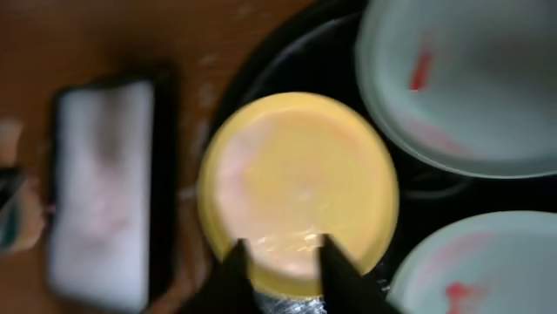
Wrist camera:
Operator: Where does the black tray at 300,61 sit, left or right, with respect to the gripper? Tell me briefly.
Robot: My answer: right.
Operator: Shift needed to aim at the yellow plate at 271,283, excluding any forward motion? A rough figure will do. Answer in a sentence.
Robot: 0.00 meters left and 0.15 meters down should do it.
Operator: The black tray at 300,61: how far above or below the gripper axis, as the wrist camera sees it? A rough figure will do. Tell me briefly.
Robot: Looks like 0.04 meters up.
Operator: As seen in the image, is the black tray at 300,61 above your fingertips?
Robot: Yes.
